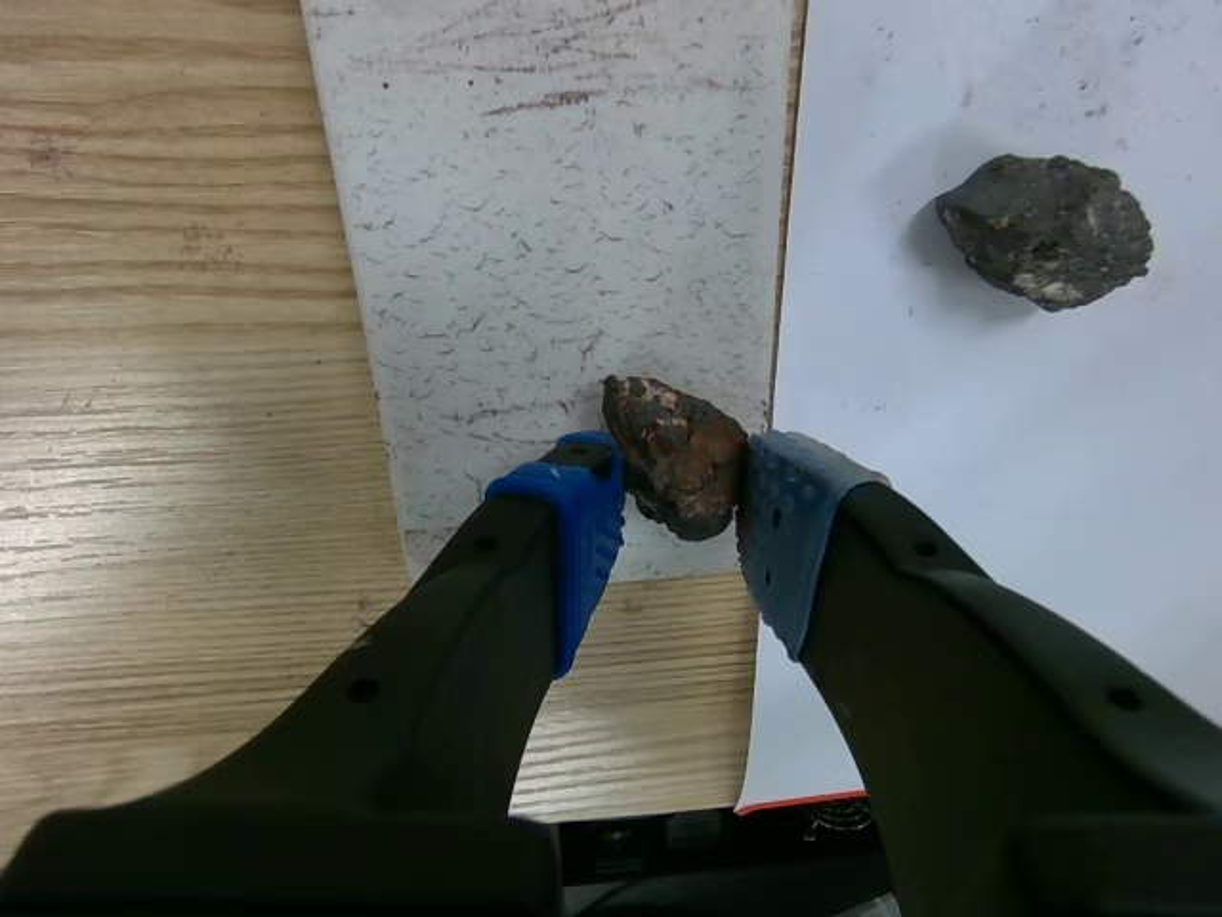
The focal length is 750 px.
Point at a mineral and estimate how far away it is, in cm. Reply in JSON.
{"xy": [673, 453], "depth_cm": 12.5}
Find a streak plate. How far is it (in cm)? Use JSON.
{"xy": [552, 228], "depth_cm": 10.4}
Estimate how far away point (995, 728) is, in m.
0.079
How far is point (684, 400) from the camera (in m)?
0.118
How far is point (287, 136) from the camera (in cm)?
10.6
